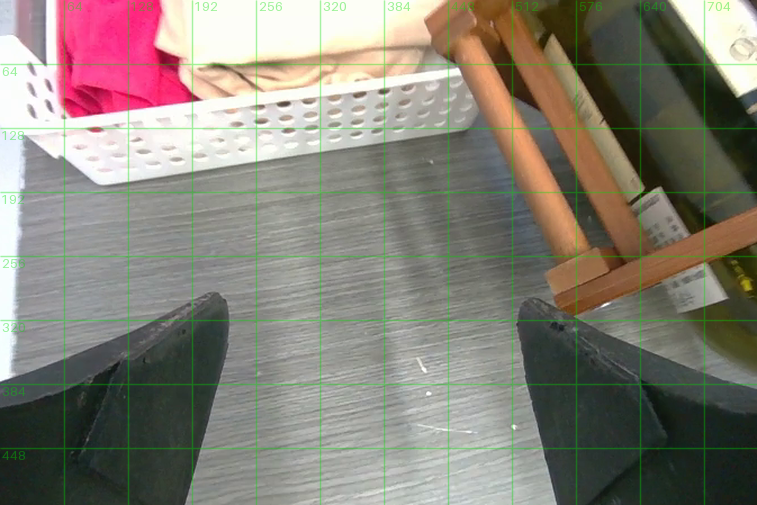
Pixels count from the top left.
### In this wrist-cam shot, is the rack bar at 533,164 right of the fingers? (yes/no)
Yes.

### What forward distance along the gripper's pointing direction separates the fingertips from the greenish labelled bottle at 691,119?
6.2 cm ahead.

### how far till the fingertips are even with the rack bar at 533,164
Looks like 5.3 cm.

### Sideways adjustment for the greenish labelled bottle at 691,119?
About 11.3 cm to the right, I think.

